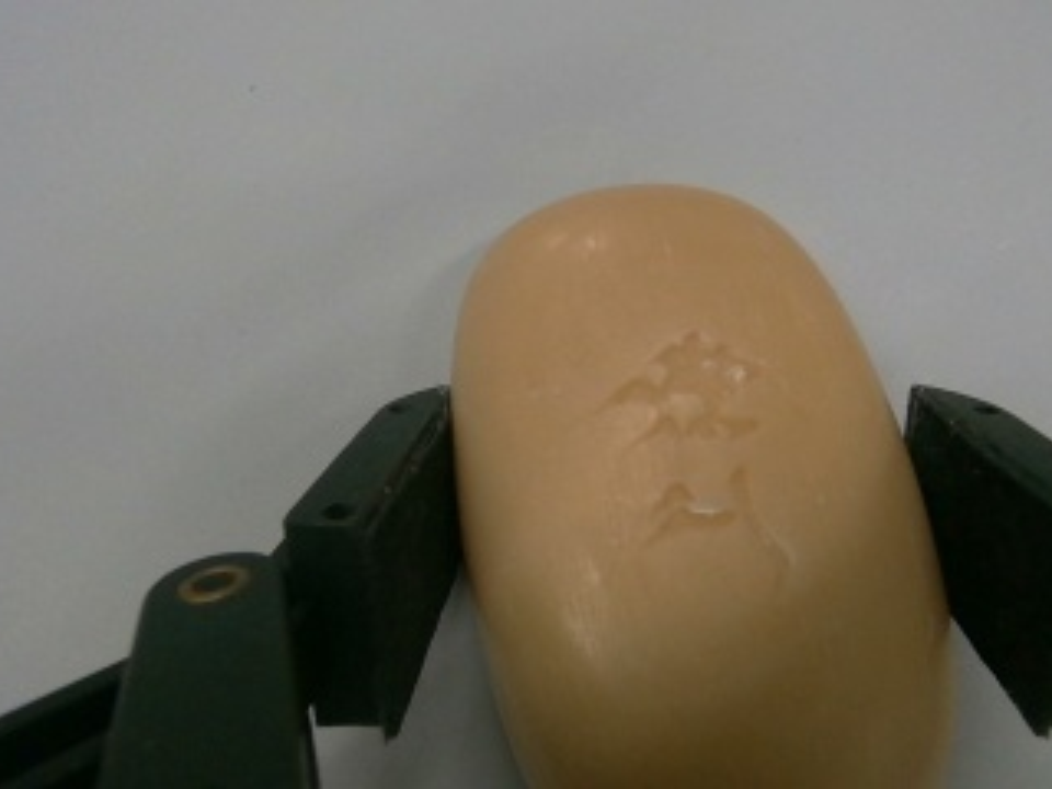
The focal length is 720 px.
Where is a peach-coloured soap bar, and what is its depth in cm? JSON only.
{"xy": [701, 494], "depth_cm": 7.6}
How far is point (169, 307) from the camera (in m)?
0.120
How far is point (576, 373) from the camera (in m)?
0.083
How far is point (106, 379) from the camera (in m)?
0.115
